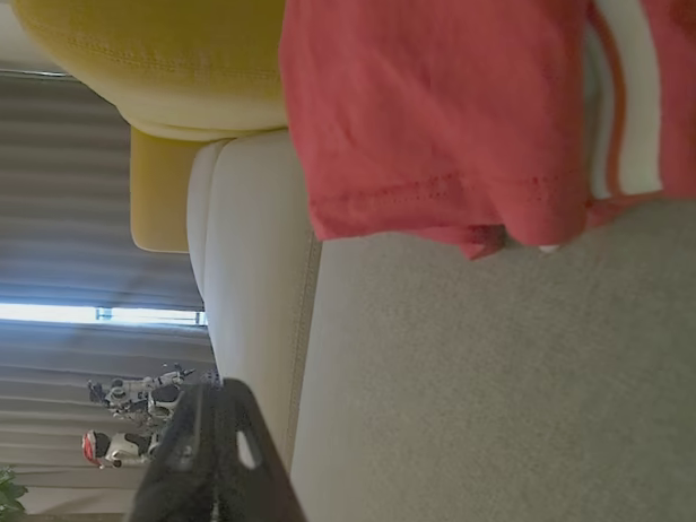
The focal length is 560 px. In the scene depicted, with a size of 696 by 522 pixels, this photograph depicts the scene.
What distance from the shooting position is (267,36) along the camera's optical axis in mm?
552

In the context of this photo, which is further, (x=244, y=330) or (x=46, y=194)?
(x=46, y=194)

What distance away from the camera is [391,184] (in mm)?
205

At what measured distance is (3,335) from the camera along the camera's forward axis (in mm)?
3536

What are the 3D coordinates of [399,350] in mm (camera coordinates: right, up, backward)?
(24, -43, -277)

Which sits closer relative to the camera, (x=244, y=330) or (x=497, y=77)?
(x=497, y=77)

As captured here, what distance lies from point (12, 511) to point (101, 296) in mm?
1575

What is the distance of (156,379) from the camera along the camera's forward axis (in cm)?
354.6

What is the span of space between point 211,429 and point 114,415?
4260 mm

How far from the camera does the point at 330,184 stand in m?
0.229

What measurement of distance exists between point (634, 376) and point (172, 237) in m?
2.997

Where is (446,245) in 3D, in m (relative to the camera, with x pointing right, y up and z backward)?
(0.039, 0.005, -0.250)

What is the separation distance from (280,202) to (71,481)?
12.970 ft

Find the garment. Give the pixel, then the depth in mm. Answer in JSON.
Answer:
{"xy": [447, 74], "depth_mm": 173}

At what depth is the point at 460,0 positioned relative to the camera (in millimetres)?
166

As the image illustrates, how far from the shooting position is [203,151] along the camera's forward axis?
7.707 feet

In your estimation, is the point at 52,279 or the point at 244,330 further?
the point at 52,279

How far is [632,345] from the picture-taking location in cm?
16.5
